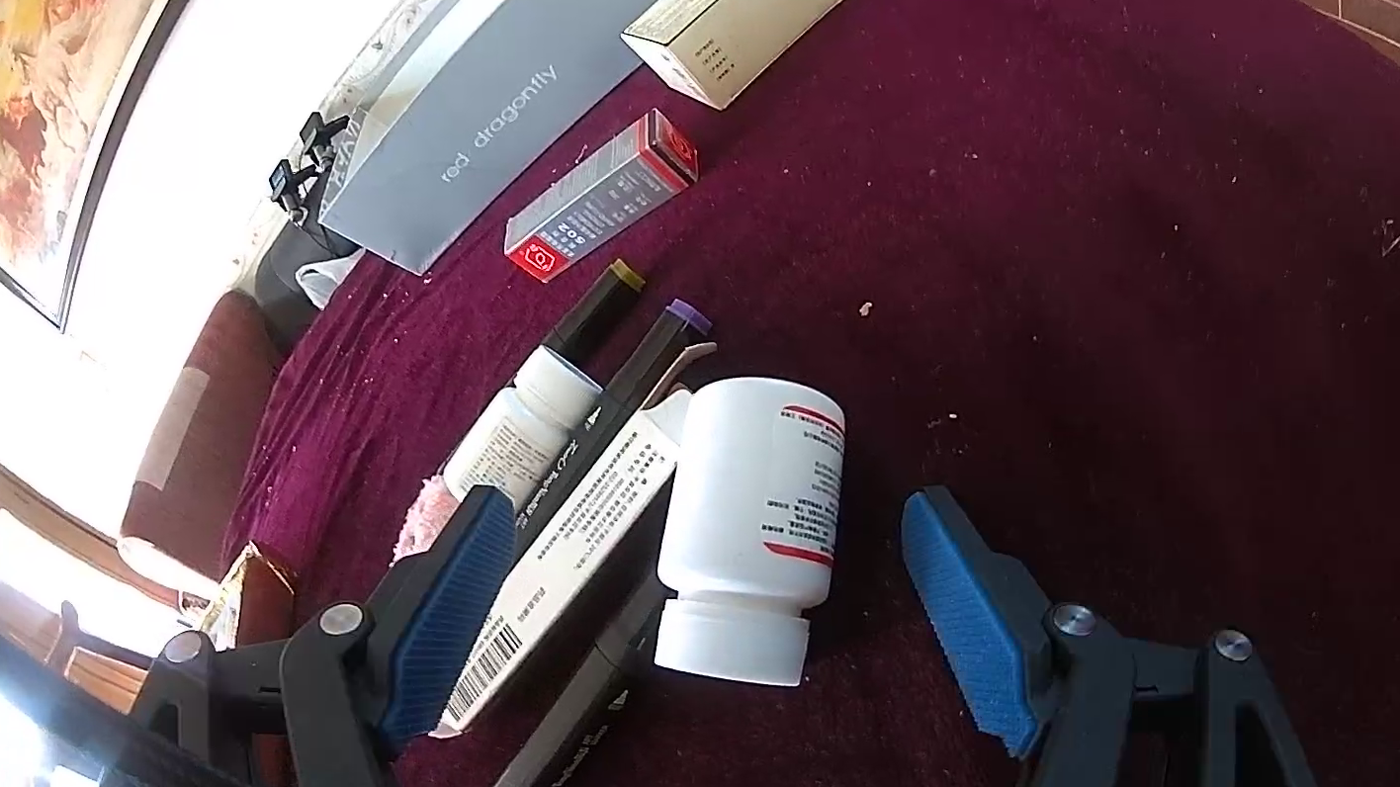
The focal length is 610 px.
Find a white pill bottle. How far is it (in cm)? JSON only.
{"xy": [755, 502], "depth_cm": 11.5}
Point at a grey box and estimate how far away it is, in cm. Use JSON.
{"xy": [514, 56], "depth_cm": 33.2}
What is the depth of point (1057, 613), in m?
0.07
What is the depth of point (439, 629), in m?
0.08
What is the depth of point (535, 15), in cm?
31.5
